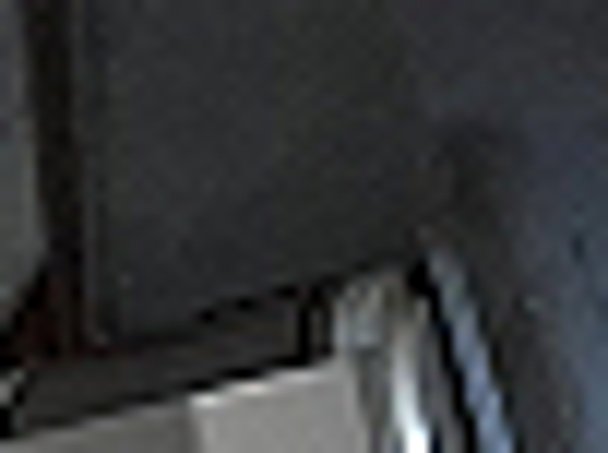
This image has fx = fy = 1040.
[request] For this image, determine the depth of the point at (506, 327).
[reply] Close to 396 mm.
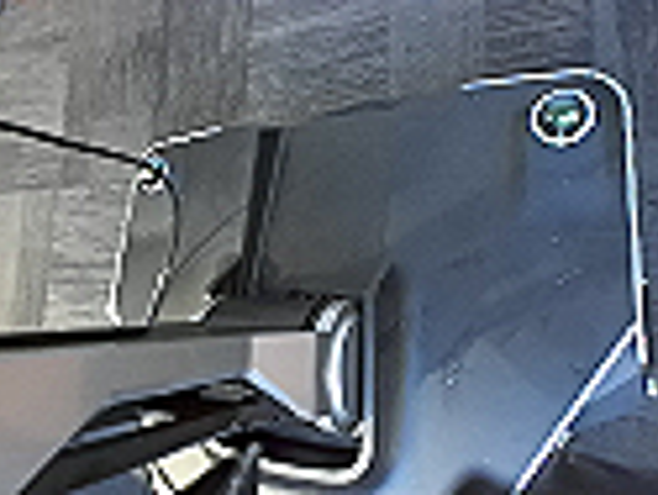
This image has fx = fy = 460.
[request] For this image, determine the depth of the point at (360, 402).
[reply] Close to 437 mm.
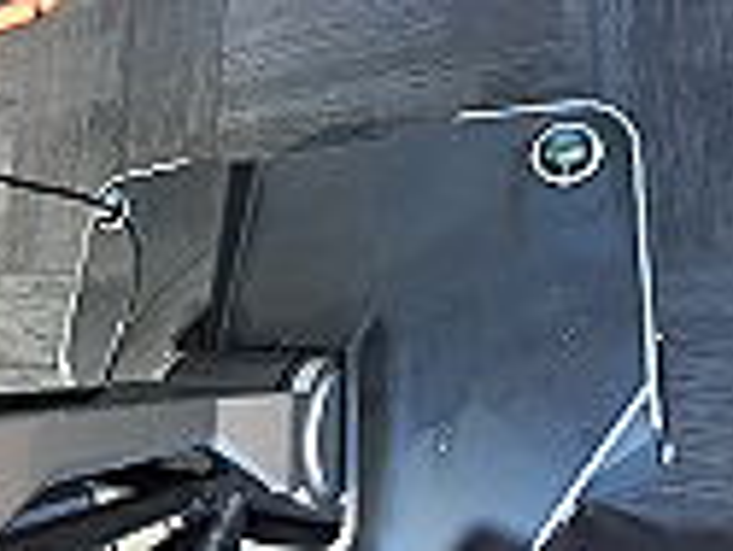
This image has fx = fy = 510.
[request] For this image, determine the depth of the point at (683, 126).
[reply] Close to 680 mm.
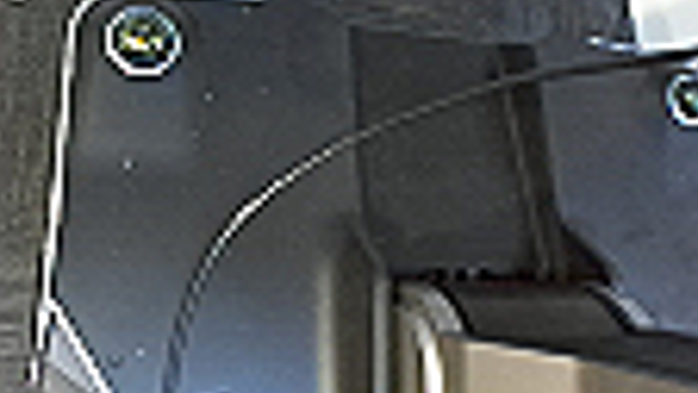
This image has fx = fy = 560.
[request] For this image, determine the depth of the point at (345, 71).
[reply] Close to 468 mm.
